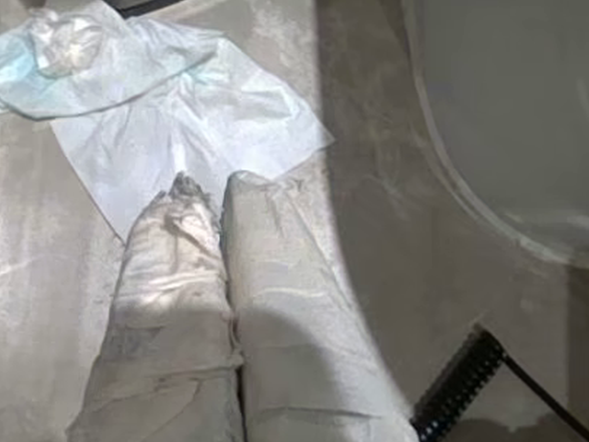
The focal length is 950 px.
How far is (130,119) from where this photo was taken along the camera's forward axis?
2.125ft

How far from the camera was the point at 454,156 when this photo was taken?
0.69 meters

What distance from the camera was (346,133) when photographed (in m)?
0.69

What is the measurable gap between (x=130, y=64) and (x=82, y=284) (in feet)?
0.52

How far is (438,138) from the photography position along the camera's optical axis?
0.70m

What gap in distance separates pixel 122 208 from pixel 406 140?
211 millimetres

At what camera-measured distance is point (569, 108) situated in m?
0.56

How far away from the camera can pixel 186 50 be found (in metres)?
0.66

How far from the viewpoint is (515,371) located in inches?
26.84

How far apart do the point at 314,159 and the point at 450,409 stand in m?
0.20

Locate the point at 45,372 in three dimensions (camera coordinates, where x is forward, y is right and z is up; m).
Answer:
(0.606, -0.169, -0.103)

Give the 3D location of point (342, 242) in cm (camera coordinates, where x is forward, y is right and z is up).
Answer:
(67.9, 2.9, -1.7)

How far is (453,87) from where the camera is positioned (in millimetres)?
674

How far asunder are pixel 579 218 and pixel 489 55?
0.12 m
